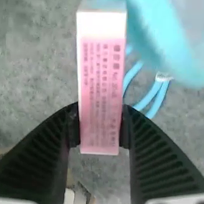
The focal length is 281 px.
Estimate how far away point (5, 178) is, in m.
0.085
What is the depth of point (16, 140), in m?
0.233
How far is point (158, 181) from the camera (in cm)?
8.7
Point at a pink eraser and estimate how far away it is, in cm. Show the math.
Pixel: (100, 87)
Opposite edges: (77, 76), (123, 77)
Size in pixels = sqrt((123 - 77)**2 + (77 - 76)**2) = 46 px
Physical size ~ 1.8 cm
Depth = focal length * physical size / size in pixels = 281 * 1.8 / 46 = 11.0 cm
